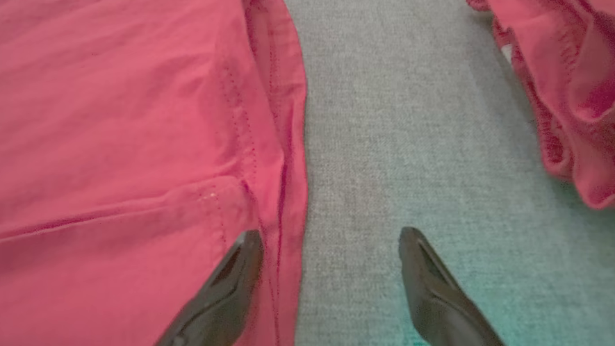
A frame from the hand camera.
[request] What's the distance to point (539, 112) from the camera position? Answer in a sentence.
[reply] I'd say 0.131 m.
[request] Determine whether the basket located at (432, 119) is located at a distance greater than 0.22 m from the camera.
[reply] I can't find the basket in this picture.
[request] Point to any red hem, then give the depth in m.
[reply] (269, 108), 0.141 m
[request] Point (465, 7) from point (46, 3), distance? Answer in a sentence.
[reply] I get 0.234 m.
